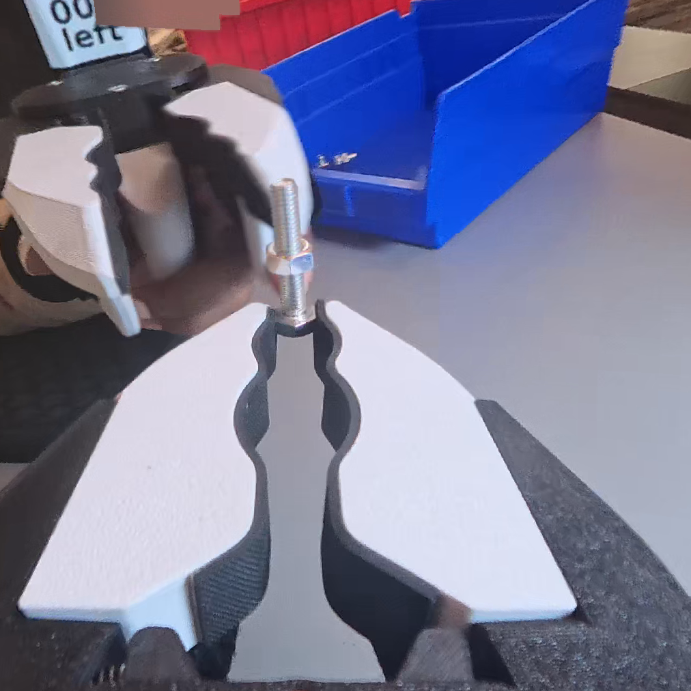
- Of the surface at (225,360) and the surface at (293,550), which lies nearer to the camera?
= surface at (225,360)
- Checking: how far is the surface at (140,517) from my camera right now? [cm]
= 7.2
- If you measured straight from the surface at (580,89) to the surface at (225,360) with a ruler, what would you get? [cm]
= 45.7
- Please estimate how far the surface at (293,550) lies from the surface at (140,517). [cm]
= 15.8
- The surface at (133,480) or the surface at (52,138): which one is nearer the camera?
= surface at (133,480)
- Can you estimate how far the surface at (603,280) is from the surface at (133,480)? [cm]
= 30.3
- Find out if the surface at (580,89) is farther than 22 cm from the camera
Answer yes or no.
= yes
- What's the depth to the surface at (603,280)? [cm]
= 32.1
